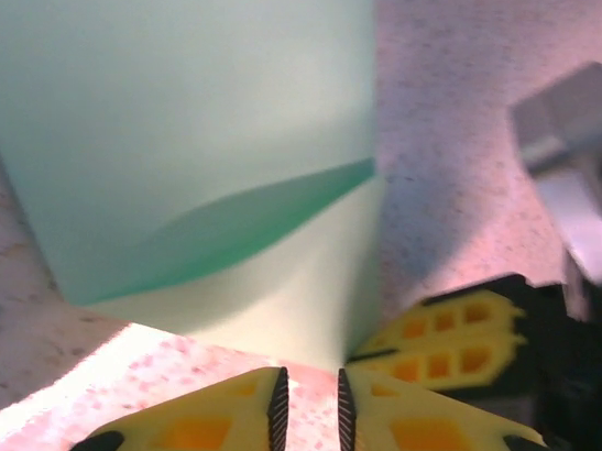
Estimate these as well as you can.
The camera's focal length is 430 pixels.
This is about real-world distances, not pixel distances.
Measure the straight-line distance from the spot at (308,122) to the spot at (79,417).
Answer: 9.6 cm
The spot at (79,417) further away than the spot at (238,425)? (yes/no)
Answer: yes
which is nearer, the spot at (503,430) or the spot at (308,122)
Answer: the spot at (503,430)
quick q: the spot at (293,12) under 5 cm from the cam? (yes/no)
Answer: no
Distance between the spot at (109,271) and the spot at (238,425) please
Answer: 5.0 cm
